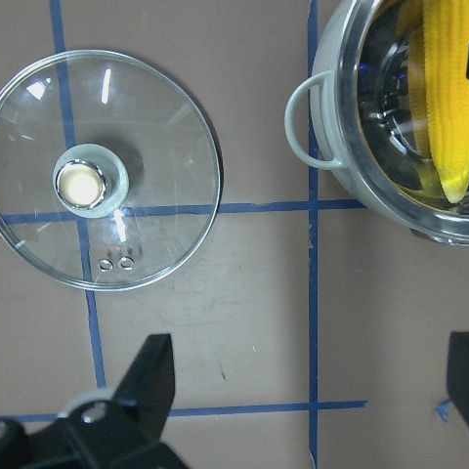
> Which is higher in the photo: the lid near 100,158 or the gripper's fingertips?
the lid near 100,158
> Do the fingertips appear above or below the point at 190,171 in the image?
below
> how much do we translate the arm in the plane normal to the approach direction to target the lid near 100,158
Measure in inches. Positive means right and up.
-7.0, 2.0
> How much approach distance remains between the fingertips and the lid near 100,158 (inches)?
10.6
